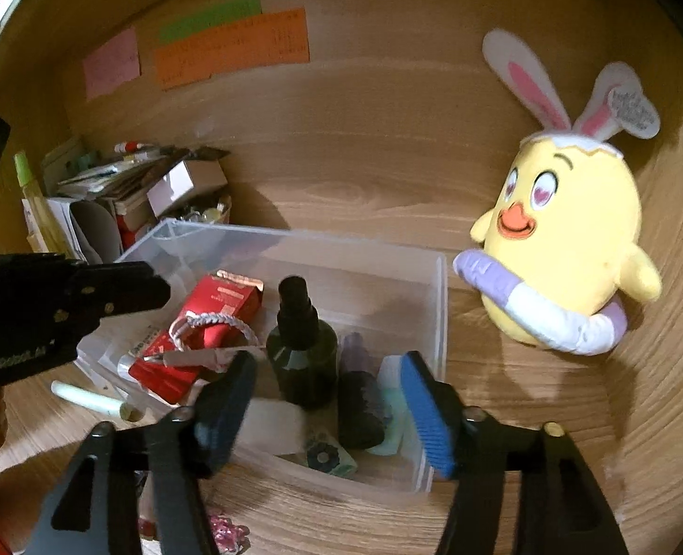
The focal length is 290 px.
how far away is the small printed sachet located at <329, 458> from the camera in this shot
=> 5.7in
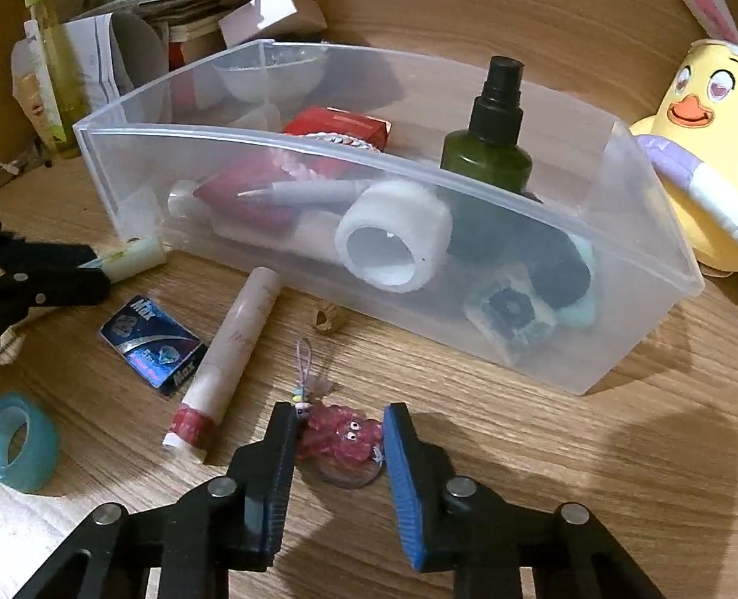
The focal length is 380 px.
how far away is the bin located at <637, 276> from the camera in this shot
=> 3.5in
